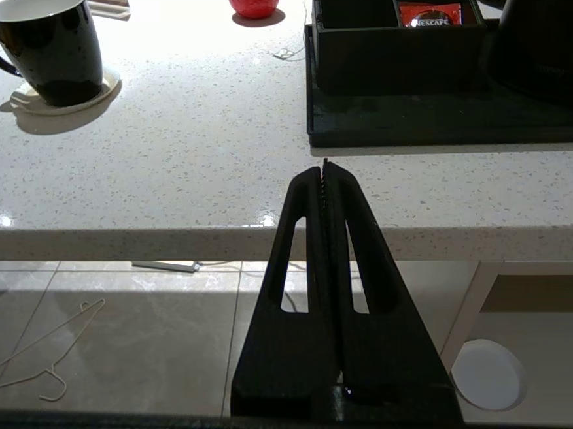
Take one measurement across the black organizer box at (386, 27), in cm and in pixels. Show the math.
Actual size ≈ 15.6 cm
Edges: (312, 30), (484, 25)
Size in the image = sqrt((484 - 312)^2 + (30 - 25)^2) = 172 px
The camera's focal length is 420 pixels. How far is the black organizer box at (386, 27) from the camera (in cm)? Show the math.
Depth = focal length * actual size / size in the image = 420 * 15.6 / 172 = 38.1 cm
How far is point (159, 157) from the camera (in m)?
0.356
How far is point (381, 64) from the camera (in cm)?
40.2
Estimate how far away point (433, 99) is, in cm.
40.0
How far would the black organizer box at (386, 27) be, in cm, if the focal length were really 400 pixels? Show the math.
Depth = focal length * actual size / size in the image = 400 * 15.6 / 172 = 36.3 cm
